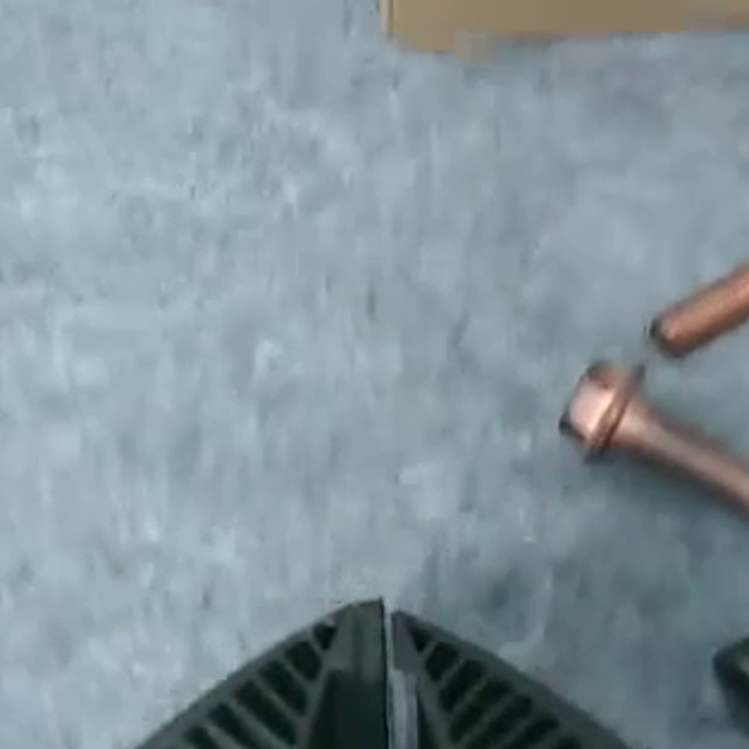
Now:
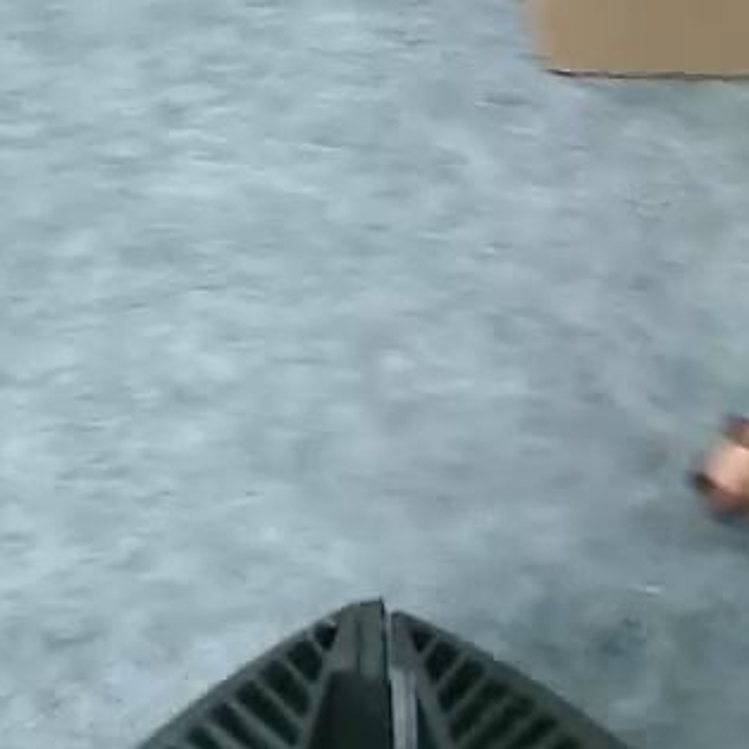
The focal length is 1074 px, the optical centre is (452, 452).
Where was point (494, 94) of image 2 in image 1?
[345, 77]
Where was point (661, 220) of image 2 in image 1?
[518, 182]
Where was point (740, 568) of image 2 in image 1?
[617, 508]
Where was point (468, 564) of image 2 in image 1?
[352, 535]
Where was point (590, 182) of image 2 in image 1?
[445, 153]
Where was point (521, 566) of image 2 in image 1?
[403, 531]
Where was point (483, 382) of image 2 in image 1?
[353, 359]
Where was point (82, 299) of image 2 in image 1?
out of view
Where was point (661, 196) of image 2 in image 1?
[516, 159]
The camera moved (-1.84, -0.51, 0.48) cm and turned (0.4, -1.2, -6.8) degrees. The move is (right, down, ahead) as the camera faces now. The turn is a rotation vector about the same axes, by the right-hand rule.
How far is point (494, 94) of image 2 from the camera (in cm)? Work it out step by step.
In image 1: (345, 77)
Lens distortion: small
With the camera's turn undone = (345, 77) rotated by (-0.4, 1.2, 6.8) degrees = (412, 77)
Parallax in x = 412 - 494 = -82 px
Pixels from centre = 412 - 452 = -40 px
Depth = (focal length * move right - pixels from centre * move ahead) / parallax = (1074 * (-1.84) - (-40) * 0.48) / (-82) = (-1976.16 - (-19.2)) / (-82) = -1956.96 / (-82) = 23.9 cm
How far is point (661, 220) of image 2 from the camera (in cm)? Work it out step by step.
In image 1: (518, 182)
Lens distortion: small
With the camera's turn undone = (518, 182) rotated by (-0.4, 1.2, 6.8) degrees = (572, 200)
Parallax in x = 572 - 661 = -89 px
Pixels from centre = 572 - 452 = 120 px
Depth = (focal length * move right - pixels from centre * move ahead) / parallax = (1074 * (-1.84) - 120 * 0.48) / (-89) = (-1976.16 - 57.6) / (-89) = -2033.76 / (-89) = 22.9 cm
